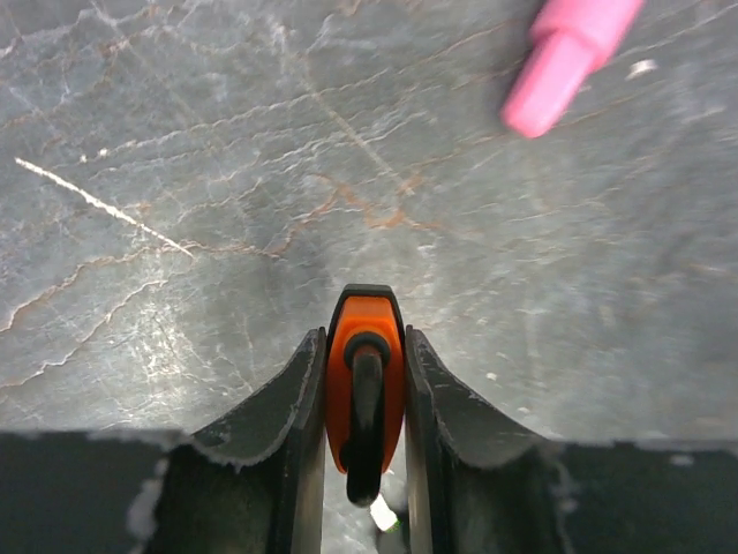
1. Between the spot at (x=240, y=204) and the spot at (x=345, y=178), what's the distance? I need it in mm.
42 millimeters
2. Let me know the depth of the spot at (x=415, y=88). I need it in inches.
7.9 inches
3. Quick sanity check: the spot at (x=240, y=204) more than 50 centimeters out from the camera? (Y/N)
N
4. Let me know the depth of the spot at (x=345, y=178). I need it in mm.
200 millimeters
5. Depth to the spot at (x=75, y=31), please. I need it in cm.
17.0 centimeters
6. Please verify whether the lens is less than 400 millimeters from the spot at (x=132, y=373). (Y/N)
Y
